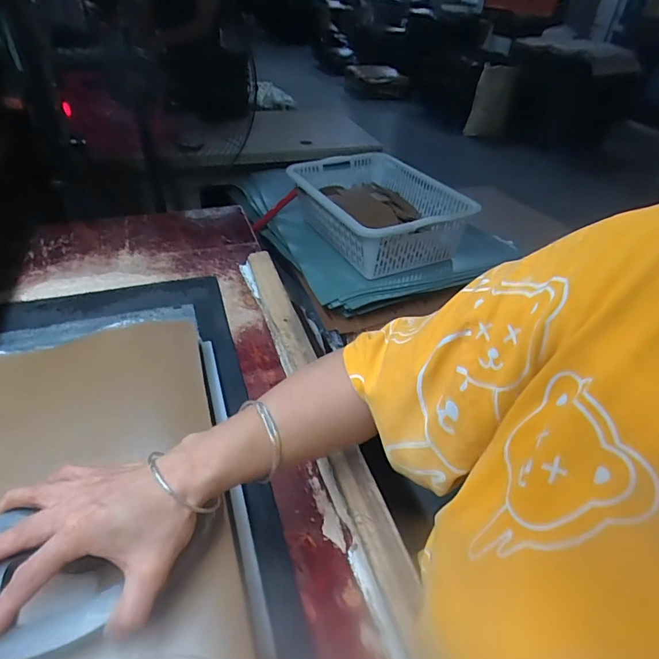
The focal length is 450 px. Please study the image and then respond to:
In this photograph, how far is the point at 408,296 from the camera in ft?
3.709

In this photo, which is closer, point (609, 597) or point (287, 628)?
point (609, 597)

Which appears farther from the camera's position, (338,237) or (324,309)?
(338,237)

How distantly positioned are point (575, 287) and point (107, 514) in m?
0.297

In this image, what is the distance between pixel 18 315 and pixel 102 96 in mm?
967

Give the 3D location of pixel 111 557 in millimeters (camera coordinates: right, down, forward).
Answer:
(-133, 139, 273)

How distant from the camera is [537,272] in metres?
0.244

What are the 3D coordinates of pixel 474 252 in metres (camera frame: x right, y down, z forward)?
(0.416, -0.220, 1.278)

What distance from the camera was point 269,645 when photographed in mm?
308

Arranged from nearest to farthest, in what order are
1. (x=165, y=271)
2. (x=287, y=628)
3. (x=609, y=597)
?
(x=609, y=597)
(x=287, y=628)
(x=165, y=271)

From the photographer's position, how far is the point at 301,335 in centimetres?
57.5

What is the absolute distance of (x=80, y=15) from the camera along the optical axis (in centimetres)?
157.8

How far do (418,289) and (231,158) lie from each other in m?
1.081

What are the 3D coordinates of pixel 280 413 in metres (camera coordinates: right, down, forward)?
(-0.037, 0.063, 0.337)

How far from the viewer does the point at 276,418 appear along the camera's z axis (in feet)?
1.099

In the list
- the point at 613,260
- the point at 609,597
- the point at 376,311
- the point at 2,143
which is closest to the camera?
the point at 609,597

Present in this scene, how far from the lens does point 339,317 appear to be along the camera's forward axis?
1.107 metres

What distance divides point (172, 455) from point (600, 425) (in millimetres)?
264

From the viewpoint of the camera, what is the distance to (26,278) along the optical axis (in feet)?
2.225

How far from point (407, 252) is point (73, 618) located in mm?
1003

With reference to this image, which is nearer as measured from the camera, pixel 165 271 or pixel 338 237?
pixel 165 271

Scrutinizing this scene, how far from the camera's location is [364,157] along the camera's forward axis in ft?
4.857

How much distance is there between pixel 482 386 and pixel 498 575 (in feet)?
0.311
